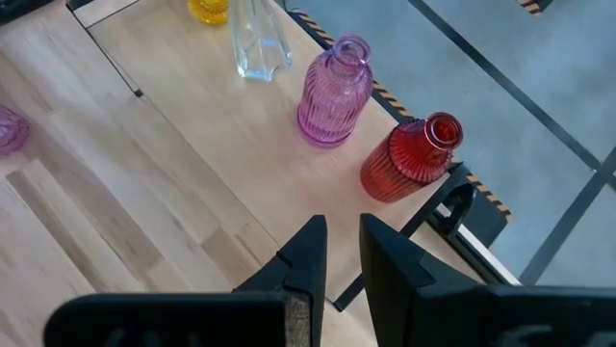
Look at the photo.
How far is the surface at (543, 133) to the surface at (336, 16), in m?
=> ~1.25 m.
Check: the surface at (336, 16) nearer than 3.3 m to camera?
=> Yes.
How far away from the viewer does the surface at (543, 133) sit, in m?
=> ~1.62 m.
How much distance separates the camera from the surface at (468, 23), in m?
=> ~1.77 m.
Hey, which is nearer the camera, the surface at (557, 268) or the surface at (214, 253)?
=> The surface at (214, 253).
